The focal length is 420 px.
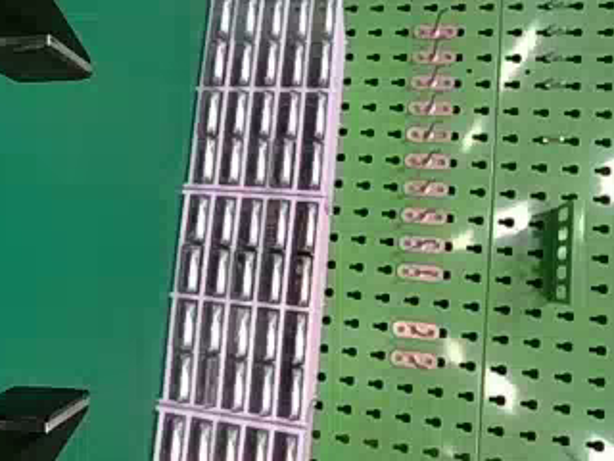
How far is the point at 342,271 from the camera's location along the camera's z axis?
746 millimetres

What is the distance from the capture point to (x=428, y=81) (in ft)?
2.521

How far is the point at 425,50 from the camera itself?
0.777 metres

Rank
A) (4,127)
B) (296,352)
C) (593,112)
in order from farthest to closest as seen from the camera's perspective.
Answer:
(593,112) → (296,352) → (4,127)

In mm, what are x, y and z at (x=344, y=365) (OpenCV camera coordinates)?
(65, 237, 725)

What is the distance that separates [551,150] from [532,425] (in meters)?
0.460

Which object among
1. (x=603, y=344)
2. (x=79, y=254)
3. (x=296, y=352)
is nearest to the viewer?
(x=79, y=254)

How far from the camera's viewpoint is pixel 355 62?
0.792 m

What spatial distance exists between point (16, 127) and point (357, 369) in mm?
605

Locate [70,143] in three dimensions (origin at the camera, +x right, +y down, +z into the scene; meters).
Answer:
(-0.240, -0.089, 0.409)

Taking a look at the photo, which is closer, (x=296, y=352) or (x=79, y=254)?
(x=79, y=254)

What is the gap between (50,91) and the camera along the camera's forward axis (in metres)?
0.380

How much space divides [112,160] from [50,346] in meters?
0.213

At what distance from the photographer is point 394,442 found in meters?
0.699

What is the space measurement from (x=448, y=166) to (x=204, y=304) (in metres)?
0.480

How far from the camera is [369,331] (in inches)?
28.63

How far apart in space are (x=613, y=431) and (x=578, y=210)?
354 mm

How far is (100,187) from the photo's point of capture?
45.7 cm

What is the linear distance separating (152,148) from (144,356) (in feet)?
0.938

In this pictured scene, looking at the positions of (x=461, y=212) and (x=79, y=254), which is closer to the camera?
(x=79, y=254)

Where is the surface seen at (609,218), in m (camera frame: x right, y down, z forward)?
(0.501, -0.021, 0.700)

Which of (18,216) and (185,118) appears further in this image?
(185,118)

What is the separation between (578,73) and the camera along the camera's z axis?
2.411ft
